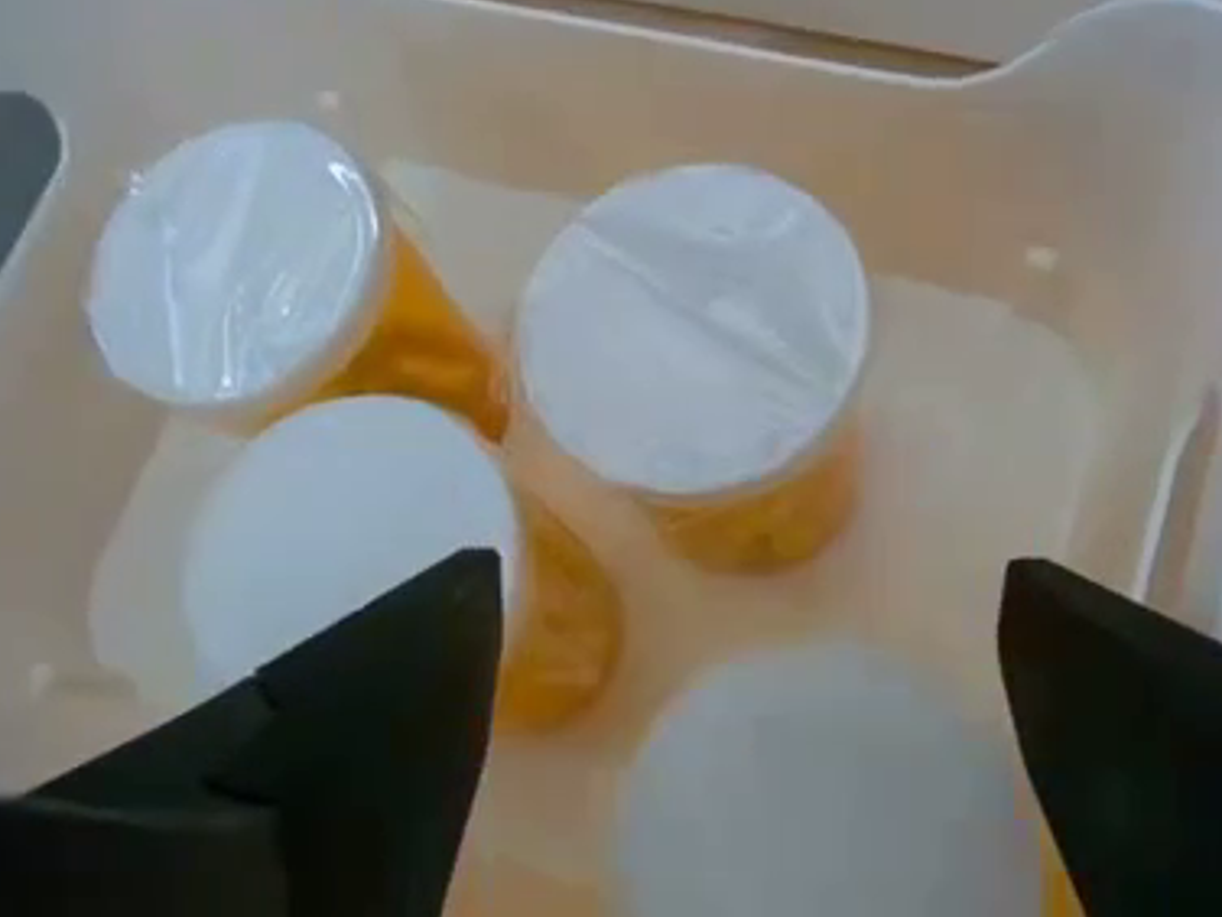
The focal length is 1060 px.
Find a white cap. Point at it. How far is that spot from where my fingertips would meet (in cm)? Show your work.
Where the fingertips would meet: at (757, 611), depth ~ 11.0 cm
White cap: at (690, 336), depth ~ 13.2 cm
Forward = object depth - fingertip depth = 13.2 - 11.0 = 2.2 cm
Right of the fingertips ~ -0.6 cm
Down from the fingertips ~ -3.0 cm
Distance = sqrt(forward**2 + right**2 + down**2) = sqrt(2.2**2 + (-0.6)**2 + (-3.0)**2) = 3.8 cm
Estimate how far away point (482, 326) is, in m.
0.209
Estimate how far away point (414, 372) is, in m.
0.163
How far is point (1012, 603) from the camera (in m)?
0.104
